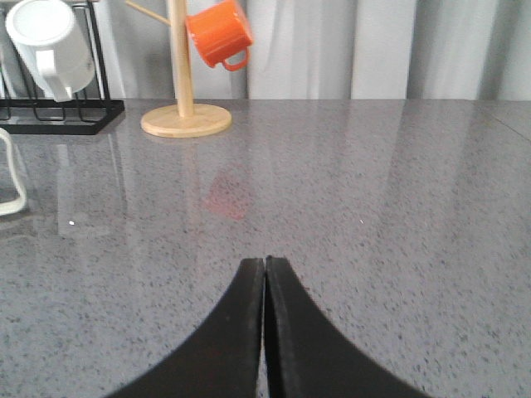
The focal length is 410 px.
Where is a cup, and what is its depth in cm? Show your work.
Location: (43, 28)
Endpoints: (24, 62), (80, 32)
Span in the image = sqrt((80 - 24)^2 + (62 - 32)^2) = 64 px
True span: about 7.7 cm
Distance = focal length * true span / span in the image = 410 * 7.7 / 64 = 49.3 cm
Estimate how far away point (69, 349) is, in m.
0.238
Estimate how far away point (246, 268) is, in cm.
10.5
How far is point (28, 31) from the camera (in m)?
0.483
